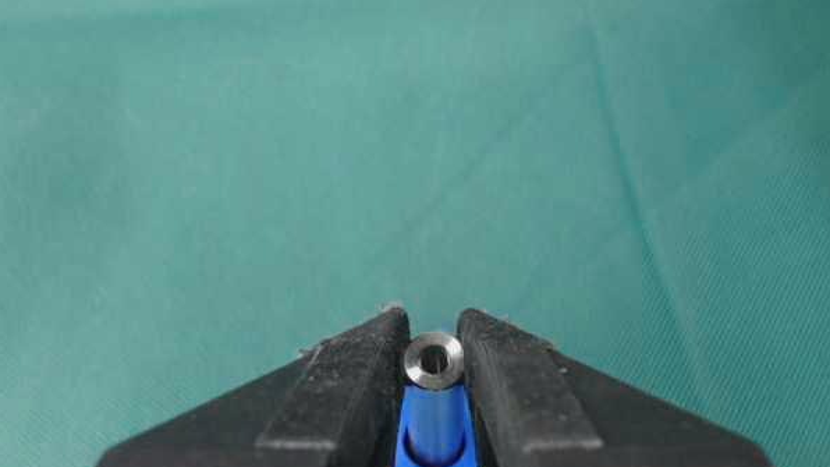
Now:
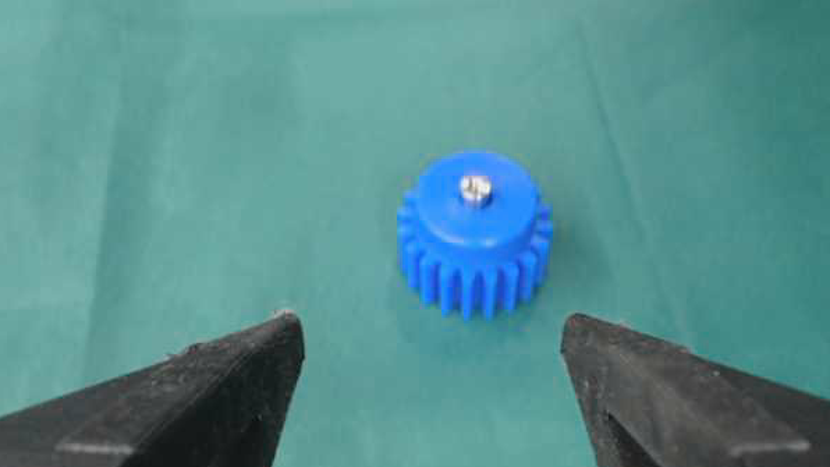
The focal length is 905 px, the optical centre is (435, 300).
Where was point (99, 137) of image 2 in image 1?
out of view
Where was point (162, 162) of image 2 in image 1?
out of view
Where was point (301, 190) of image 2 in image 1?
[135, 361]
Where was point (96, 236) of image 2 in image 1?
out of view
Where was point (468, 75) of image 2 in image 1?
[413, 131]
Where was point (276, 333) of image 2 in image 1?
on the gripper
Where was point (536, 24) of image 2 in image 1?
[519, 34]
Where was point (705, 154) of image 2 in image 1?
[796, 270]
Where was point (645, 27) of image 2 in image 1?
[688, 38]
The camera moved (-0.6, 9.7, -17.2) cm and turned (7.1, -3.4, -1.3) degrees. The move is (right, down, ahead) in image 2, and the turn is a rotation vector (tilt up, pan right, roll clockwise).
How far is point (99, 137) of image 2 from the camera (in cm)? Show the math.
Same point in image 1: out of view, so can't triangulate
Depth ~ 43.9 cm
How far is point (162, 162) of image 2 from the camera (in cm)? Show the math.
Same point in image 1: out of view, so can't triangulate
Depth ~ 43.0 cm
